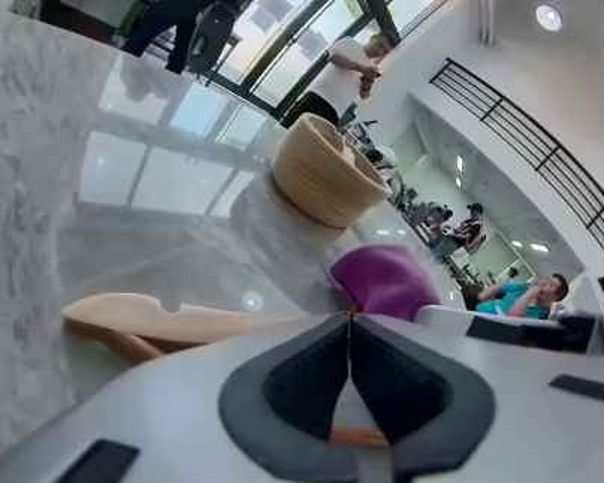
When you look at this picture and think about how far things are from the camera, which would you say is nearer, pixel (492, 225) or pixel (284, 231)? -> pixel (284, 231)
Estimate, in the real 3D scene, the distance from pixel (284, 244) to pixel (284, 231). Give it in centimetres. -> 2.0cm
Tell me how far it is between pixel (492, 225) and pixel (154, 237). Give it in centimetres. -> 672.3cm
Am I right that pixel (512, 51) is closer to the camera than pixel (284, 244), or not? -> nope
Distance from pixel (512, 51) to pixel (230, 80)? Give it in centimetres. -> 595.6cm
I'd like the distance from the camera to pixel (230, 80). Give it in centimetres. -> 274.0cm
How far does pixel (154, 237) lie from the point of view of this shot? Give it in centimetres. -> 14.1cm
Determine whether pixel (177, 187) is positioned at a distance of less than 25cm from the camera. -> yep
